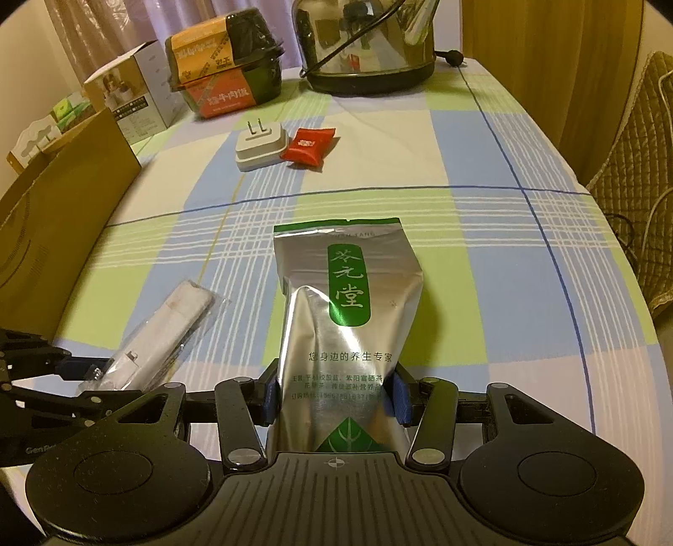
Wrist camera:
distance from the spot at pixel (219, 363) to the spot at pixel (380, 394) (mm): 139
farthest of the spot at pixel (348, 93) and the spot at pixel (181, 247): spot at pixel (348, 93)
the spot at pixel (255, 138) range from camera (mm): 324
